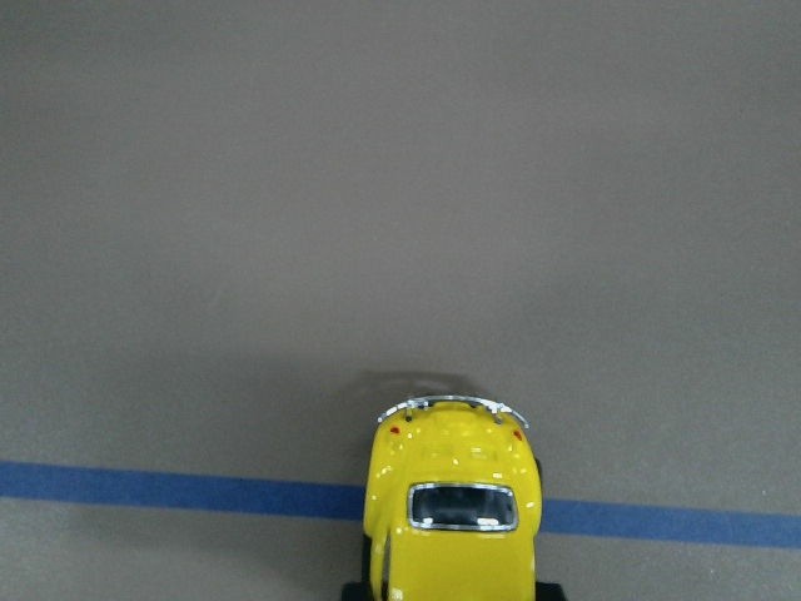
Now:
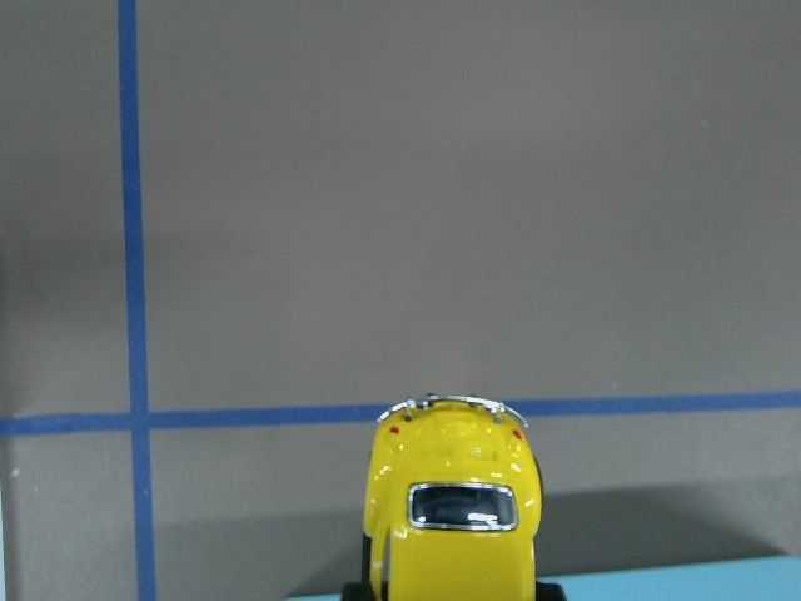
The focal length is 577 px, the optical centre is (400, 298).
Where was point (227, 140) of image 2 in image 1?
out of view
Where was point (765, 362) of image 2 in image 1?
out of view
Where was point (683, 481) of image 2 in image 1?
out of view
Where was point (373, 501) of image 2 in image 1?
moved
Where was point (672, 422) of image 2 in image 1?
out of view
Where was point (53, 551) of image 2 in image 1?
out of view
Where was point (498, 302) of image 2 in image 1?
[578, 338]
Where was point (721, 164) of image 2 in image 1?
out of view
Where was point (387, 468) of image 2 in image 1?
moved
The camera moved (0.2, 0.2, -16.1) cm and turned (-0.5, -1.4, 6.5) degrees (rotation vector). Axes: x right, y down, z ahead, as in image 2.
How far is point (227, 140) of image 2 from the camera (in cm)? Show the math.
Match in image 1: out of view, so can't triangulate
Depth ≈ 33.1 cm
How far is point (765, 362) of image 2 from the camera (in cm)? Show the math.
Match in image 1: out of view, so can't triangulate
Depth ≈ 33.6 cm
